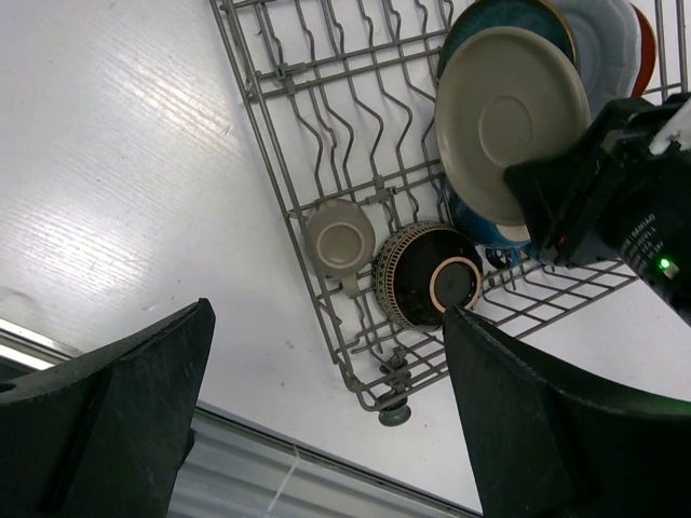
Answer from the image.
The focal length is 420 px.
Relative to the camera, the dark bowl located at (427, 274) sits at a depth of 371 mm.
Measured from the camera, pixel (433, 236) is 390 mm away.
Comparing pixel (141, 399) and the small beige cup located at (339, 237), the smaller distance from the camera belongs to pixel (141, 399).
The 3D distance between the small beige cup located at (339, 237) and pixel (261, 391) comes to 175 mm.
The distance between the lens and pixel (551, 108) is 275 mm.
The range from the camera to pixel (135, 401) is 95 mm.
